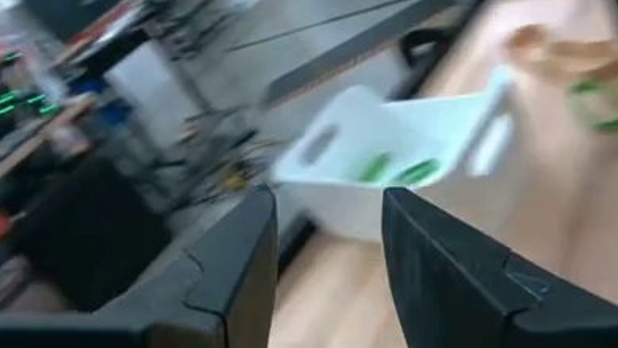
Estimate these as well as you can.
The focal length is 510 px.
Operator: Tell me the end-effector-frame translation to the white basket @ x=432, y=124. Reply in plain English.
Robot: The hand-frame displacement from the fingertips to the white basket @ x=432, y=124 is 5.0 inches right, 4.5 inches down and 14.0 inches forward.
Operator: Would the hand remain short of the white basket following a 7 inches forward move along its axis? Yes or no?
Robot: yes
